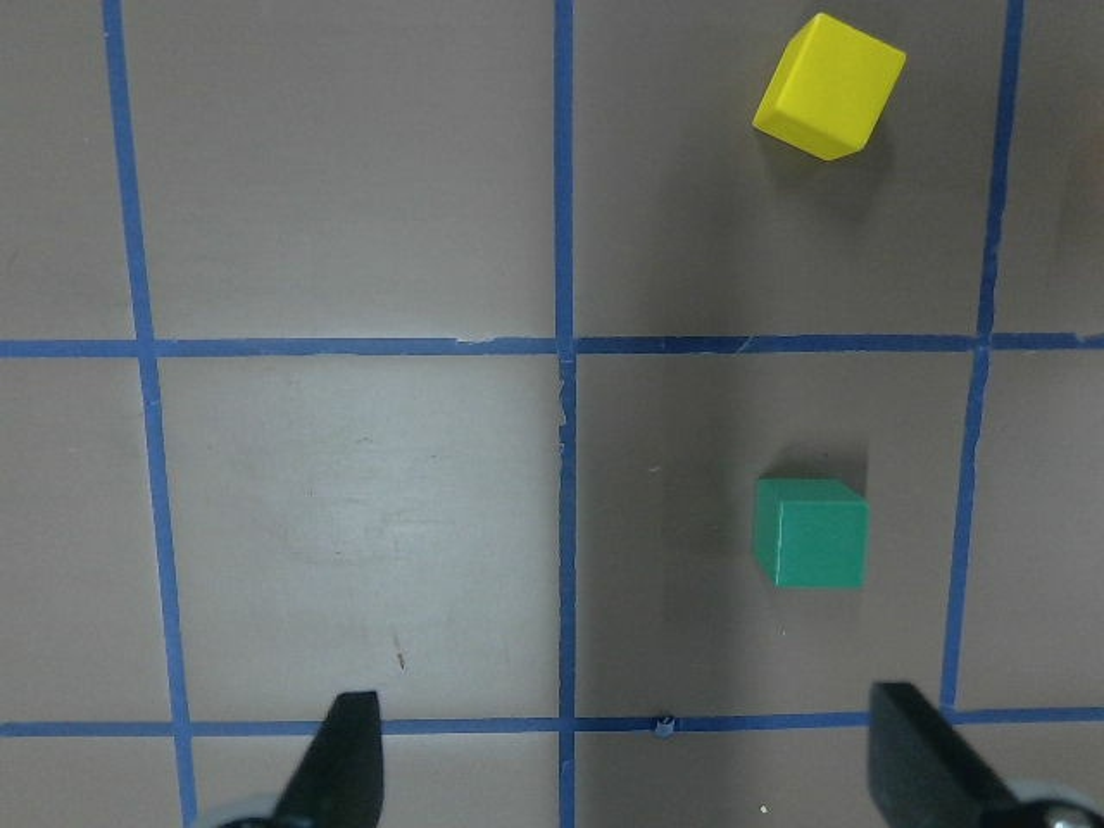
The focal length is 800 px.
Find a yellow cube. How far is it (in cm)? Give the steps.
Location: (837, 73)
Opposite edges: (778, 64), (880, 114)
Apparent span = √((880 - 778)² + (114 - 64)²) = 114 px
Actual span ≈ 5.7 cm
Distance from the camera = focal length × actual span / apparent span = 800 × 5.7 / 114 = 40.0 cm
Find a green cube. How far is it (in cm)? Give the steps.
Location: (811, 521)
Opposite edges: (754, 531), (866, 535)
Apparent span = √((866 - 754)² + (535 - 531)²) = 112 px
Actual span ≈ 6.2 cm
Distance from the camera = focal length × actual span / apparent span = 800 × 6.2 / 112 = 44.3 cm
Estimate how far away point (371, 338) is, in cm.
45.5
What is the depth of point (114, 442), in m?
0.463
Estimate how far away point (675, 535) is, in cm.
48.0
